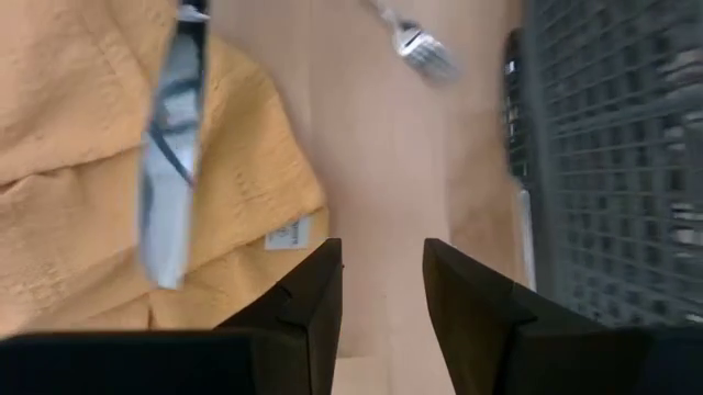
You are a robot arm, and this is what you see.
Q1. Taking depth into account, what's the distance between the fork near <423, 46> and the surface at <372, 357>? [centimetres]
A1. I get 22.5 cm.

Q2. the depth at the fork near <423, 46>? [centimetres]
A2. The depth is 25.1 cm.

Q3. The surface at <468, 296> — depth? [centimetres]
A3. Its depth is about 7.4 cm.

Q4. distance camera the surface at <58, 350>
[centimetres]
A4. Somewhere near 3.3 cm.

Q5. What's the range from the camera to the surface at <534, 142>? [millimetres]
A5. Its depth is about 250 mm.

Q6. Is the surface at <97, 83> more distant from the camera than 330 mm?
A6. No.

